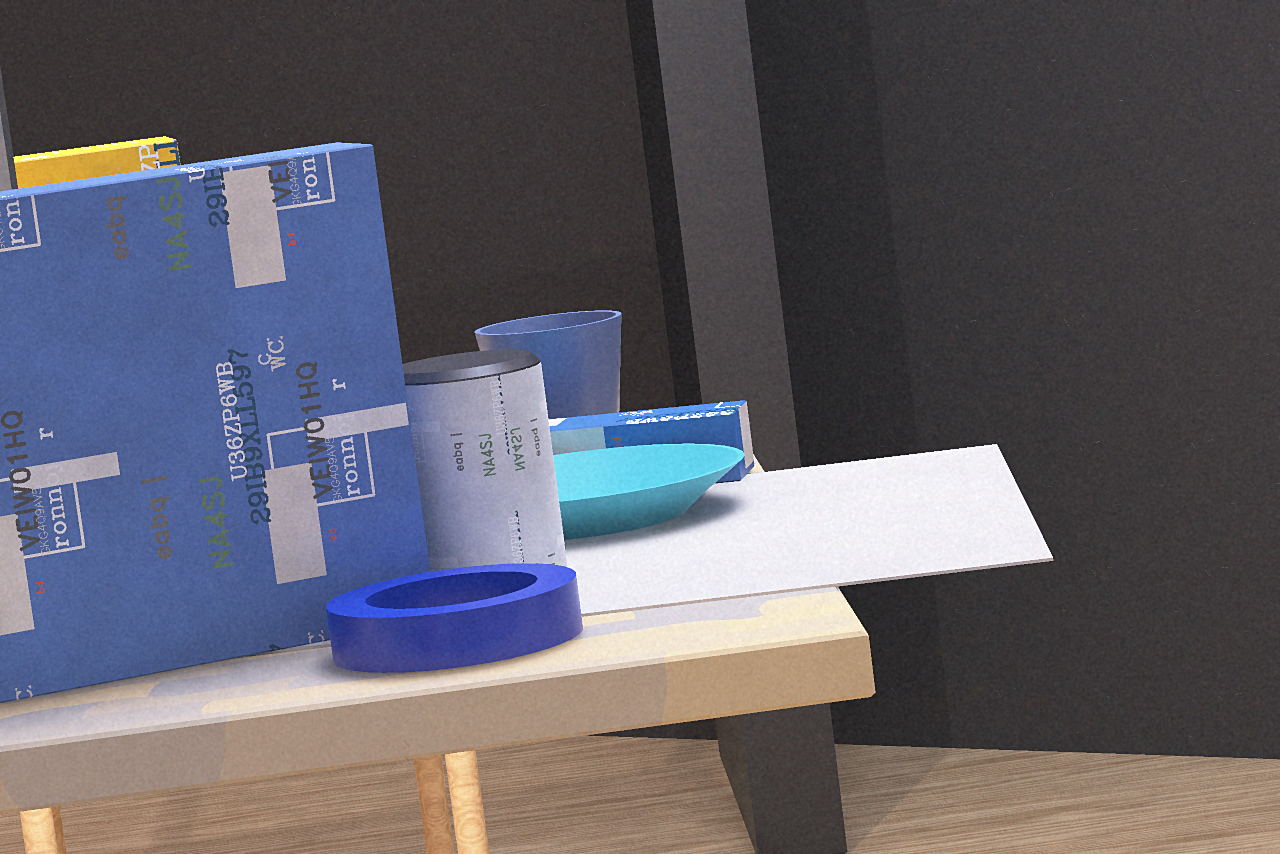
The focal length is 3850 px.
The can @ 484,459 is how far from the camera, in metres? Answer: 1.75 meters
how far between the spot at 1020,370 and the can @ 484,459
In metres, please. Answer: 3.07 meters
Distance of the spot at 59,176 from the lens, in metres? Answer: 2.15 meters
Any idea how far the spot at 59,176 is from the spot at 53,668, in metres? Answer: 0.53 meters
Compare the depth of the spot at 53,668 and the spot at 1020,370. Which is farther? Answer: The spot at 1020,370
